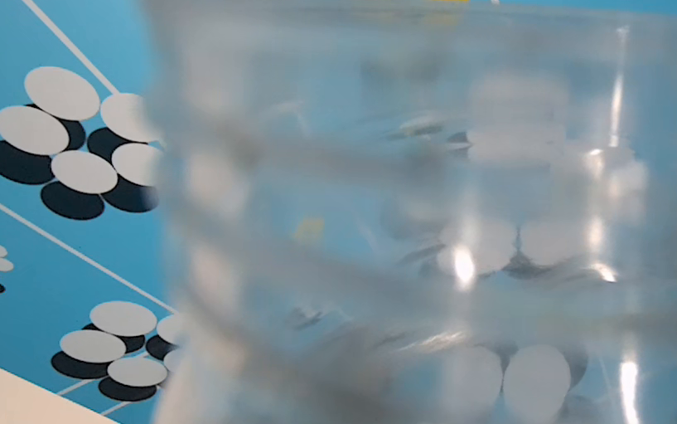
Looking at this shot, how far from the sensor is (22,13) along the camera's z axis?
16.70 inches

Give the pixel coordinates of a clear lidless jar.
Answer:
(464,364)

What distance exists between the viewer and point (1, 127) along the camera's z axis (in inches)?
19.31

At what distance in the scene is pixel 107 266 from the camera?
600 millimetres

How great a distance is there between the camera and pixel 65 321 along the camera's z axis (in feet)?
2.163

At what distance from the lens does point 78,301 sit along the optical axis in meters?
0.637

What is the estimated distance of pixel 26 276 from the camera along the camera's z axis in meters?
0.611

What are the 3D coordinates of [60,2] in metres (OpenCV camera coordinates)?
(-0.161, -0.121, 0.416)

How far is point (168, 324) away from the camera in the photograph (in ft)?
2.149

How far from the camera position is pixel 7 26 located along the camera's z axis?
43.1cm
